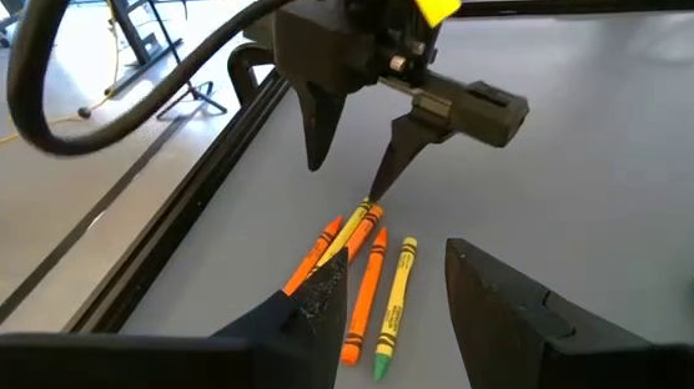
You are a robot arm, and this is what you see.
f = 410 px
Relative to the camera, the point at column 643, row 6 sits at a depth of 44cm.
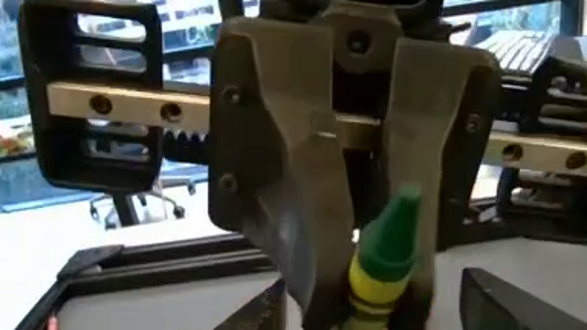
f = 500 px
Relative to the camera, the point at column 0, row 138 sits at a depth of 187cm.
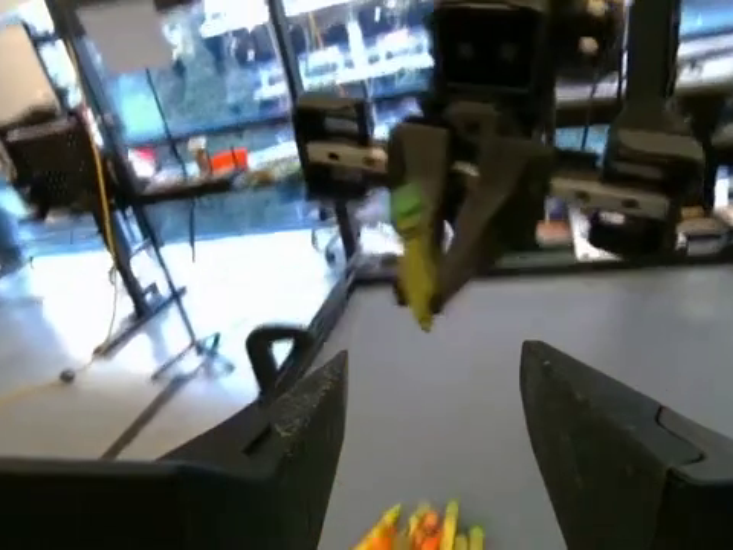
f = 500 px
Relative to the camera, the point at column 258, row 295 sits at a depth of 285cm.
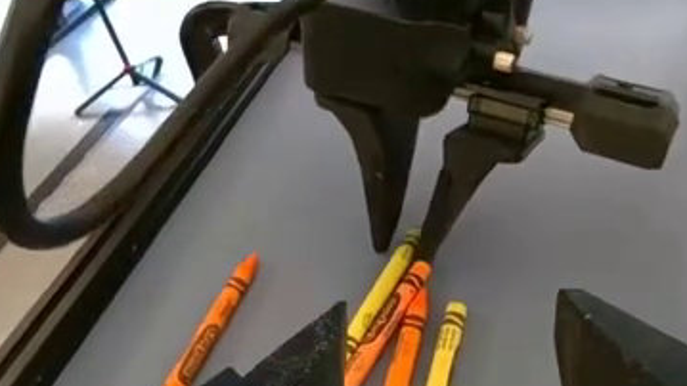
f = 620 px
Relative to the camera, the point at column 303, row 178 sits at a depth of 34cm.
